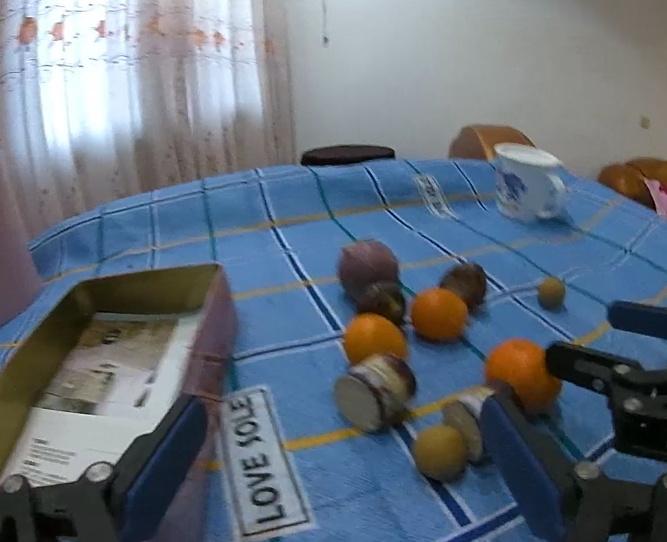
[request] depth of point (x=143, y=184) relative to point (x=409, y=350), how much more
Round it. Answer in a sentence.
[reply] That's about 42 in.
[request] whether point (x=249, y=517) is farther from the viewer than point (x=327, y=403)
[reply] No.
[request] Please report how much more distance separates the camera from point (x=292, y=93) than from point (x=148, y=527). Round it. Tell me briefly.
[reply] Looks like 91 in.
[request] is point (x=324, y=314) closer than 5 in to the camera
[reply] No.
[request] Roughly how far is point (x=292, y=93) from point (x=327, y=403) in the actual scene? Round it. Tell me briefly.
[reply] Roughly 103 in in a straight line.
